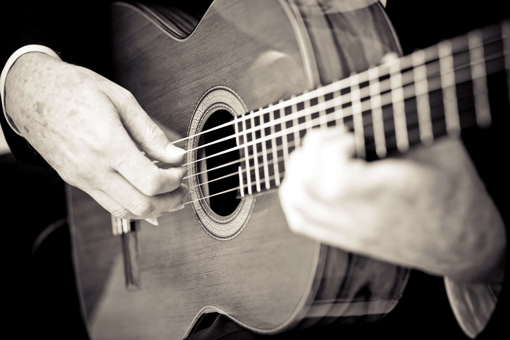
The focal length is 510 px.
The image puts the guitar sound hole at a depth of 41.0 cm.
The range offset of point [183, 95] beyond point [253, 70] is 7.1 cm.
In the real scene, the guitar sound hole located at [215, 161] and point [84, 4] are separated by 27.2 cm, point to point.
